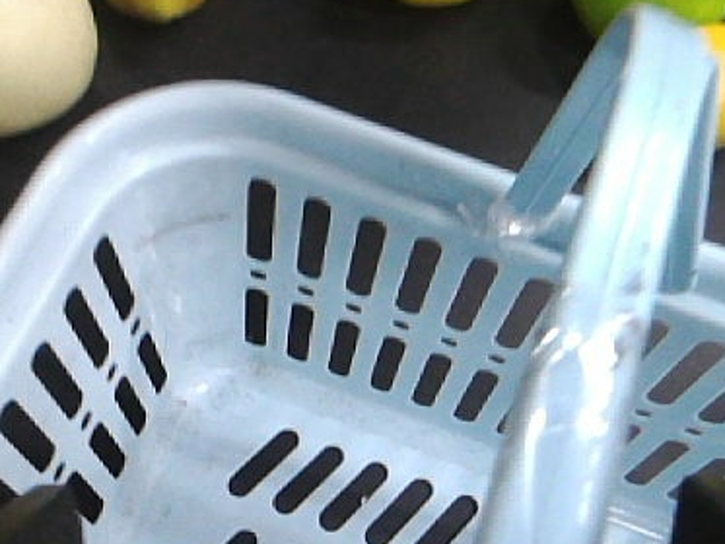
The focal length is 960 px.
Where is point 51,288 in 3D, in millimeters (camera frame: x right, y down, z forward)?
(-75, 4, 235)

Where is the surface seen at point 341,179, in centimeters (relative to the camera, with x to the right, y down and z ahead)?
(-0.6, -2.6, 26.8)

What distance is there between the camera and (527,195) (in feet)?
0.72

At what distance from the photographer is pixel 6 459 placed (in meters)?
0.24

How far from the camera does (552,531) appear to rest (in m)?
0.12

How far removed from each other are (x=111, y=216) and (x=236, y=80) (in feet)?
0.67

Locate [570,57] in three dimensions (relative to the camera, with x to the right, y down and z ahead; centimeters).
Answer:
(10.1, -10.4, 46.8)

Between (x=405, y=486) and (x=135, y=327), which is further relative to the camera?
(x=405, y=486)

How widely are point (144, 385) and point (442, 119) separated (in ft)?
0.62

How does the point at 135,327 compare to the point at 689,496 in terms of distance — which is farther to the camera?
the point at 135,327

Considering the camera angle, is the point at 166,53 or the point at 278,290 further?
the point at 166,53

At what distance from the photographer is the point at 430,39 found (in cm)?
46.4

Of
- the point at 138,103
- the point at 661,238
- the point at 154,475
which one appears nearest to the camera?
the point at 661,238

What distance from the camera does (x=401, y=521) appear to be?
0.36 metres

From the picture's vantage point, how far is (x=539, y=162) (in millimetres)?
210

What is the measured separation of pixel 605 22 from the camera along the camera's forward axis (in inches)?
17.70

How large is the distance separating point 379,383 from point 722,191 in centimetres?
19.0

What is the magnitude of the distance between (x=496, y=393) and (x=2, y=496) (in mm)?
170

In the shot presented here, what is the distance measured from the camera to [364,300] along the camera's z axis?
1.034 ft

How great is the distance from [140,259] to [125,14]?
20.9 cm

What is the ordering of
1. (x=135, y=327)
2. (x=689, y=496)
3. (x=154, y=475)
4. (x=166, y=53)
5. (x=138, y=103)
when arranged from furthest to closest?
(x=166, y=53) > (x=154, y=475) > (x=135, y=327) > (x=138, y=103) > (x=689, y=496)

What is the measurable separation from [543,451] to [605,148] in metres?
0.05

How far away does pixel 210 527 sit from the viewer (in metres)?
0.35
